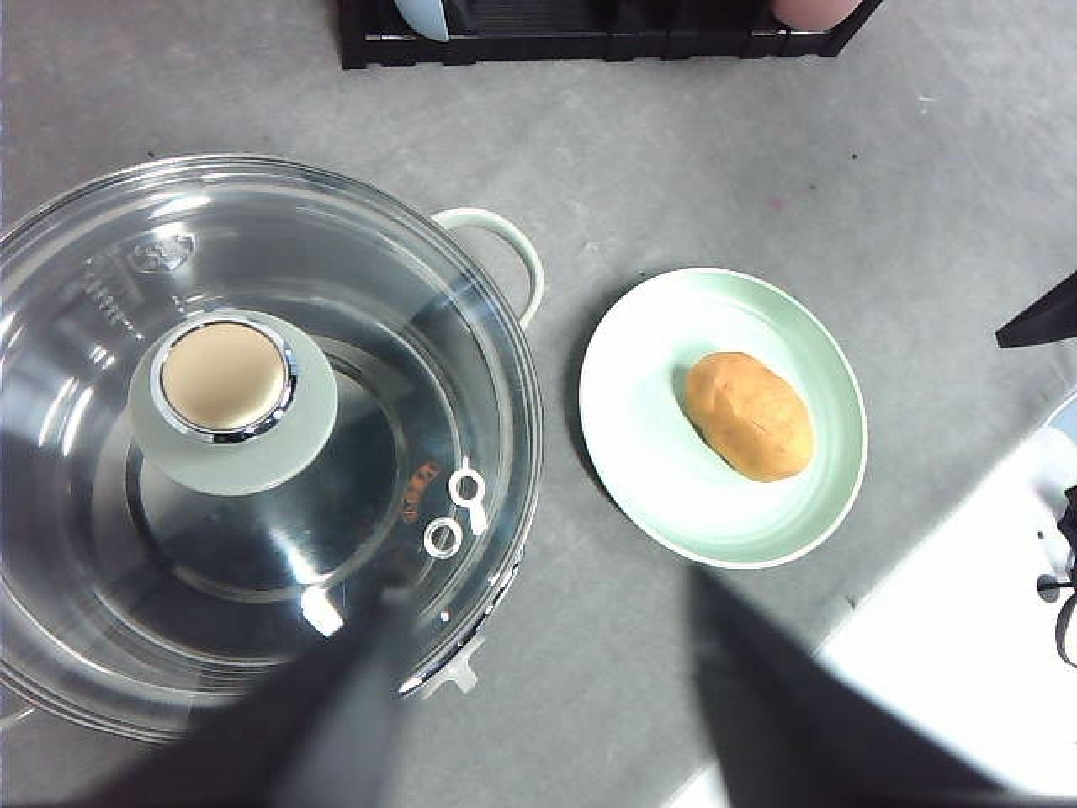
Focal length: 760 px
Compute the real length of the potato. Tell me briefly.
Maybe 9.3 cm.
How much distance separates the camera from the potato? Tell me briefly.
Close to 47.1 cm.
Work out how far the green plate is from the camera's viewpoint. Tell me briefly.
About 50.2 cm from the camera.
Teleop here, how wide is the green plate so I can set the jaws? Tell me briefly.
20.3 cm wide.
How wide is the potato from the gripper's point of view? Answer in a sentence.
My estimate is 6.3 cm.
